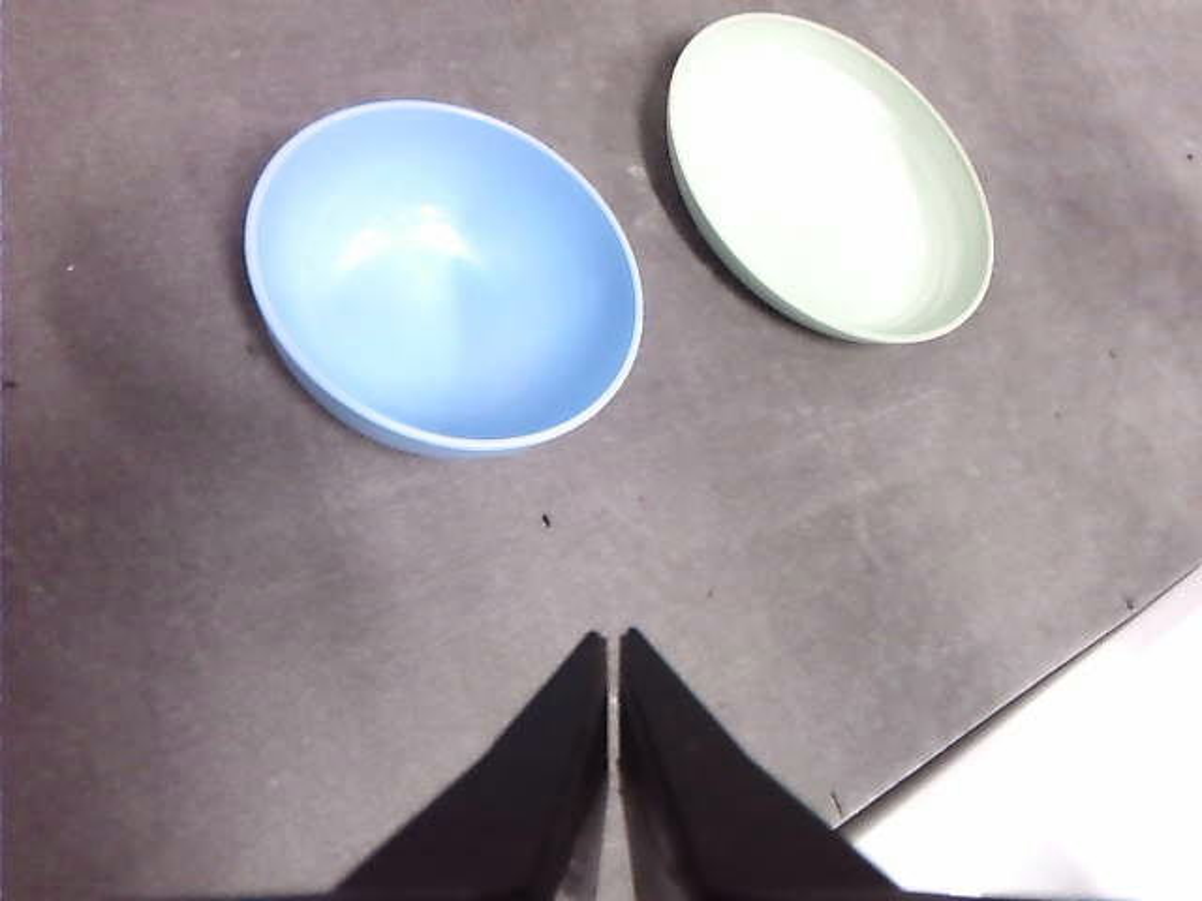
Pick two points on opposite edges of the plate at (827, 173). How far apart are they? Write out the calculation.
Real size: about 20.0 cm
Opposite edges: (682, 51), (971, 316)
Apparent size = sqrt((971 - 682)^2 + (316 - 51)^2) = 392 px
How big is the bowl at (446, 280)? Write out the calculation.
Real size: about 13.9 cm
Opposite edges: (246, 277), (639, 277)
Apparent size = 639 - 246 = 393 px
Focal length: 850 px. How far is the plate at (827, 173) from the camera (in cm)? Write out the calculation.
Distance = focal length * real size / apparent size = 850 * 20.0 / 392 = 43.4 cm
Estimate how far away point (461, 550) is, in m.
0.31
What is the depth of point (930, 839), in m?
0.35
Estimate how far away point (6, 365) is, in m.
0.27
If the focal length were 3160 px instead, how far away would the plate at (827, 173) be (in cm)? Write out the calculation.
Distance = focal length * real size / apparent size = 3160 * 20.0 / 392 = 161.2 cm
